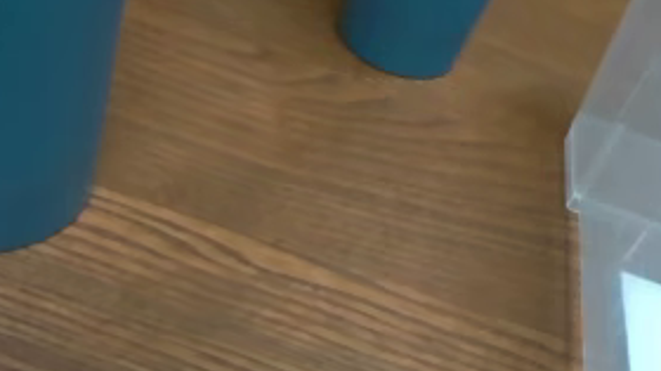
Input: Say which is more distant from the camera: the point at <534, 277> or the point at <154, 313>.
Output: the point at <534, 277>
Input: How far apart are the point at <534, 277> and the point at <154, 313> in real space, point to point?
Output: approx. 15.6 centimeters
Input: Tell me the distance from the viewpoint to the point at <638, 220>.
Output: approx. 27.4 centimeters
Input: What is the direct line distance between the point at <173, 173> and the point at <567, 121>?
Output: approx. 22.1 centimeters
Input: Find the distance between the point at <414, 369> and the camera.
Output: approx. 27.4 centimeters
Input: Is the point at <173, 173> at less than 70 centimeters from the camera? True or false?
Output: true
